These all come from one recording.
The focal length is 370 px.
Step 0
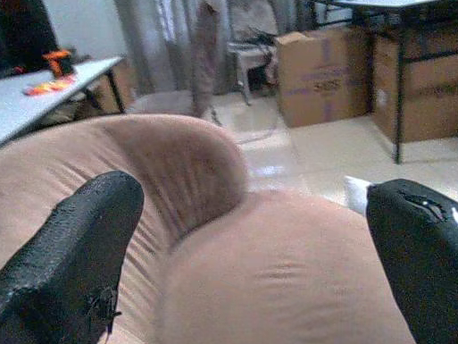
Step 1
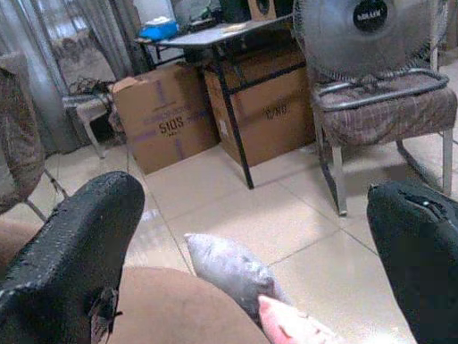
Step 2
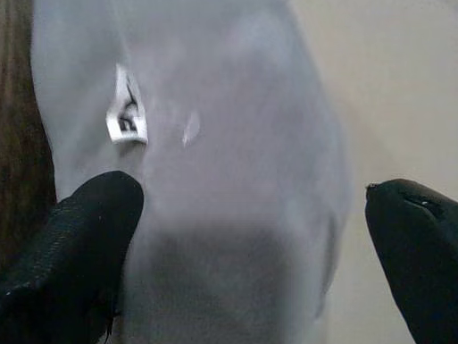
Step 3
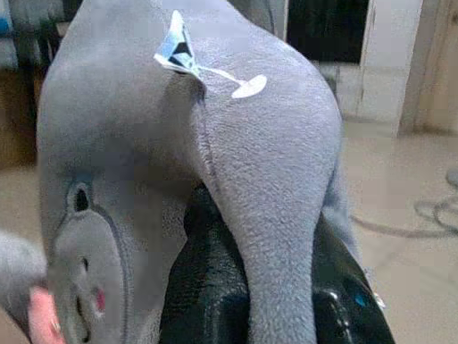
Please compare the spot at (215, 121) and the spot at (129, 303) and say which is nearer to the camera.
spot at (215, 121)

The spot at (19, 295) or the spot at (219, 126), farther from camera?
spot at (19, 295)

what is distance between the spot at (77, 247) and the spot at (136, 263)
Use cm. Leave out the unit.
3.0

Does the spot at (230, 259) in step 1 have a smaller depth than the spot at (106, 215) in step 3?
Nope.

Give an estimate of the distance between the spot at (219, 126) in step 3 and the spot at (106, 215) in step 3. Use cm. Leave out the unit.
5.6

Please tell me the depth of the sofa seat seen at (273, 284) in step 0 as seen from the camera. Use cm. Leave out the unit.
66.1

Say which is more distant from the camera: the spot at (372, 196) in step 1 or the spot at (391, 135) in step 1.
spot at (391, 135) in step 1

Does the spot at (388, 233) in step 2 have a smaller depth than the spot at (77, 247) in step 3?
Yep.

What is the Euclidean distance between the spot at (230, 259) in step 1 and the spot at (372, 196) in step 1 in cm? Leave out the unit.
69.8

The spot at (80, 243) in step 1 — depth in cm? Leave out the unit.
6.7

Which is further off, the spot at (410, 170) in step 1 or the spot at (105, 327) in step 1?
spot at (410, 170) in step 1

